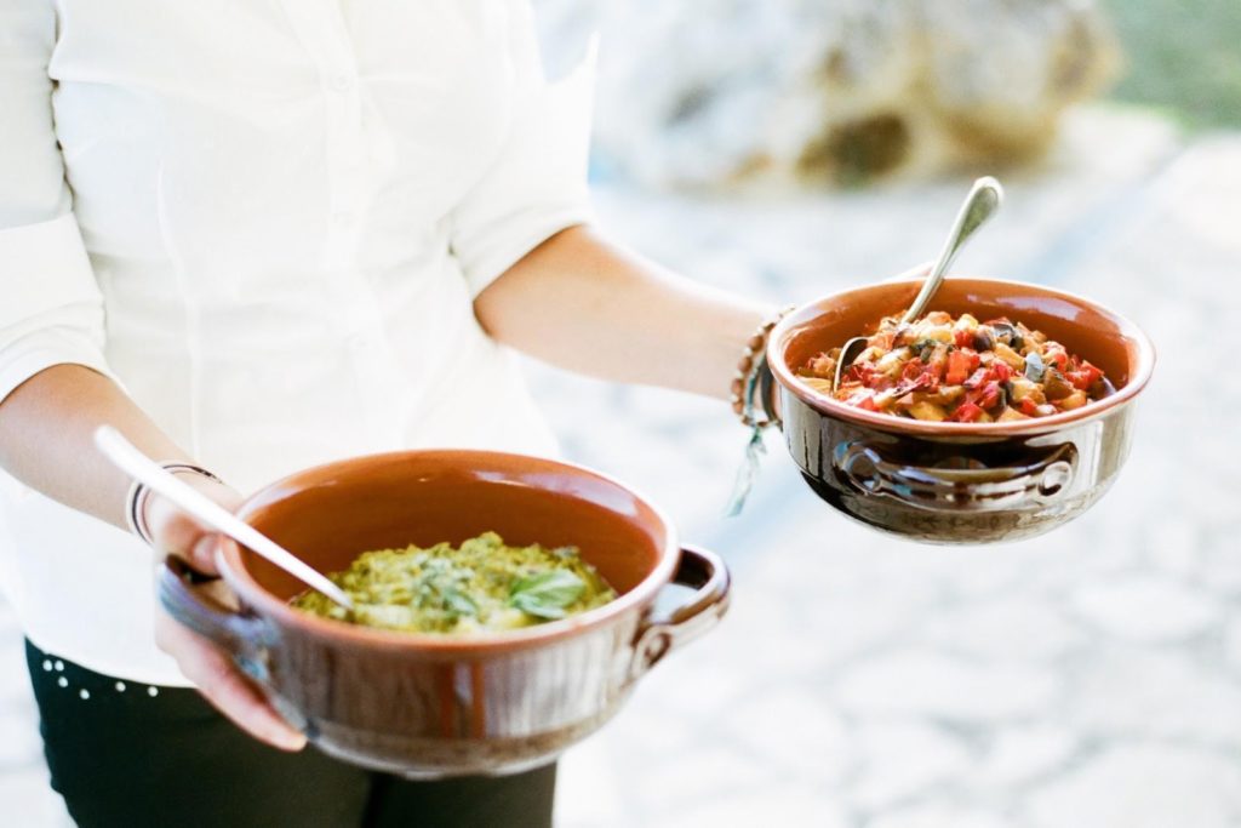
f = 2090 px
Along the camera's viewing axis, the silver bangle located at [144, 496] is 1.123 m out.
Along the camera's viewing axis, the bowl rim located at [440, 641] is 0.968 m out.
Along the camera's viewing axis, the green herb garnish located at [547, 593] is 1.054 m out.
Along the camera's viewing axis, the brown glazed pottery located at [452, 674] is 0.974 m out.
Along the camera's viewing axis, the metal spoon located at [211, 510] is 1.042 m out.
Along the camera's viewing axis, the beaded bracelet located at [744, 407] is 1.369 m out.
